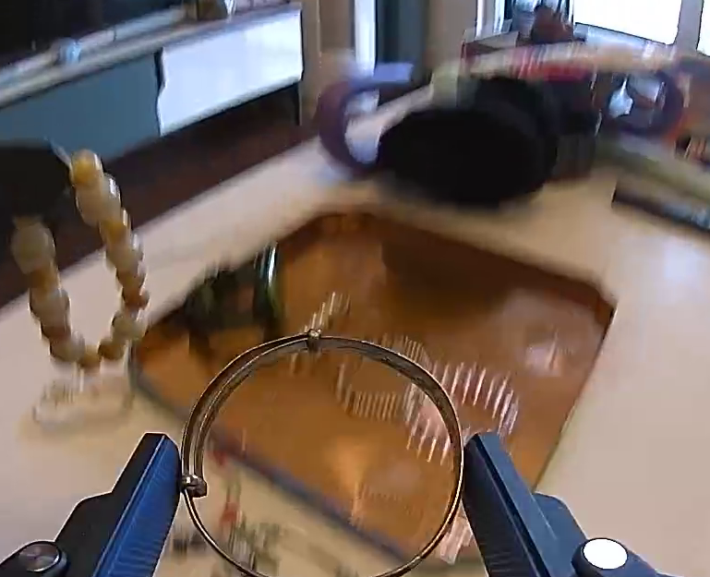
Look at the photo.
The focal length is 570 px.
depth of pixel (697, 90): 65.3 centimeters.
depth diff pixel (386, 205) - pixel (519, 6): -198.0 centimeters.
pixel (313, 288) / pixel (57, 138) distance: 101.9 centimeters.
